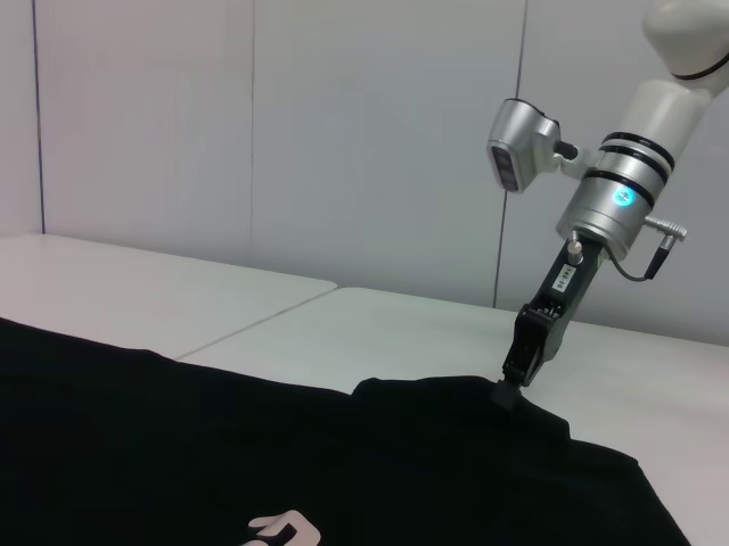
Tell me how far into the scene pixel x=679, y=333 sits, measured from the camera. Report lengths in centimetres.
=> 81.8 cm.
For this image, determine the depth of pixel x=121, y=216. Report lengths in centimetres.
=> 108.0 cm.
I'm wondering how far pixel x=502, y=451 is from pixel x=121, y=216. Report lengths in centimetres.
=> 78.8 cm.
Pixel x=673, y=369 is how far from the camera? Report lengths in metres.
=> 0.678 m.
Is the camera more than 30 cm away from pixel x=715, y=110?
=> Yep.
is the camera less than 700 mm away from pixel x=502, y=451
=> Yep.
